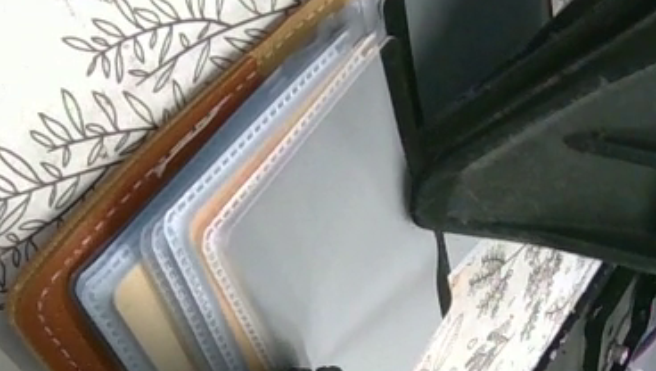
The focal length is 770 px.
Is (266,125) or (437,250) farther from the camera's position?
(437,250)

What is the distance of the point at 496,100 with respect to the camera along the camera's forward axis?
6.43 inches

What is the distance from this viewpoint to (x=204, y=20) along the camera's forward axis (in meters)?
0.12

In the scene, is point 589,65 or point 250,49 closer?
point 250,49

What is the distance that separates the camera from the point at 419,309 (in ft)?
0.65

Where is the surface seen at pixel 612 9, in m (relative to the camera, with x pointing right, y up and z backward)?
(0.060, 0.036, -0.166)

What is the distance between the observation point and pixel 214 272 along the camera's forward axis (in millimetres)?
121

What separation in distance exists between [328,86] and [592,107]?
0.06 metres

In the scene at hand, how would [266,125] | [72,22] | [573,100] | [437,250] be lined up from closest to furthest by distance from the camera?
[72,22], [266,125], [573,100], [437,250]

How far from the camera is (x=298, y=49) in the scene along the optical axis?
0.14 metres

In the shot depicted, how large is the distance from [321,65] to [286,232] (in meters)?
0.03

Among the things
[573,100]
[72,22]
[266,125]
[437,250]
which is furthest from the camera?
[437,250]

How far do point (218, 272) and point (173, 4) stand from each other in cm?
4.1

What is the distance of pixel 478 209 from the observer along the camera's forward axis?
16.1 centimetres

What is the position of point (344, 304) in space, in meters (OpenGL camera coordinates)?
(0.004, -0.025, -0.161)

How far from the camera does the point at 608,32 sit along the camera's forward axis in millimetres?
165

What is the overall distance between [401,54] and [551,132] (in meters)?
0.03

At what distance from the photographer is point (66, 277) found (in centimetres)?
10.5

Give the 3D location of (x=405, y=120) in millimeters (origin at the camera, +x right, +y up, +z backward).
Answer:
(16, 13, -164)

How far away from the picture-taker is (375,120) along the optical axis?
6.04 inches

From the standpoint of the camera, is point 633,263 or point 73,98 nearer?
point 73,98

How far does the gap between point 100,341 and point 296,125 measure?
0.157ft

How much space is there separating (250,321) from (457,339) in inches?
5.05
